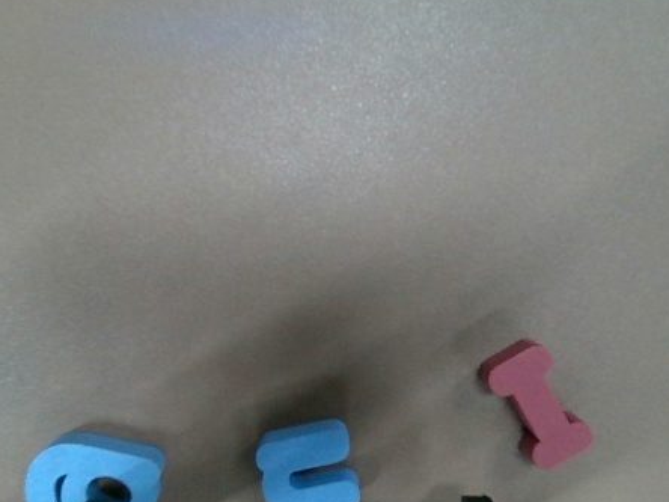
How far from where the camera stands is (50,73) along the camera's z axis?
139 mm

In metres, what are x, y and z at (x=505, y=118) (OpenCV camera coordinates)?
(0.041, -0.032, 0.144)

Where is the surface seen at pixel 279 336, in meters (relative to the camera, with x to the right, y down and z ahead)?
(-0.014, 0.022, 0.147)

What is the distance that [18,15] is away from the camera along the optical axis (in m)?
0.138

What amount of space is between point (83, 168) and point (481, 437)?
0.122 meters

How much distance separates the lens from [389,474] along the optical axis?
0.497 ft

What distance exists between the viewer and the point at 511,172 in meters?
0.145

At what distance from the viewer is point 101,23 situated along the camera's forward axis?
0.139 metres

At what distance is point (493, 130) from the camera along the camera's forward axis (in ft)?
0.473

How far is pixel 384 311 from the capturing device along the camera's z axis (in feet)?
0.484

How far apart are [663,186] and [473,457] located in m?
0.084

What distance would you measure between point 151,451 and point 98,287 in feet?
0.145

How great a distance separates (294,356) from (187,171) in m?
0.053

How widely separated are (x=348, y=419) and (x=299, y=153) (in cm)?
6.9

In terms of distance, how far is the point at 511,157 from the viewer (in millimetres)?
145

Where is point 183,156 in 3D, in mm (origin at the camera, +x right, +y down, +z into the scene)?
(-37, -23, 142)

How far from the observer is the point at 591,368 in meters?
0.151

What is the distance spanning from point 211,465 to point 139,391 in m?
0.027
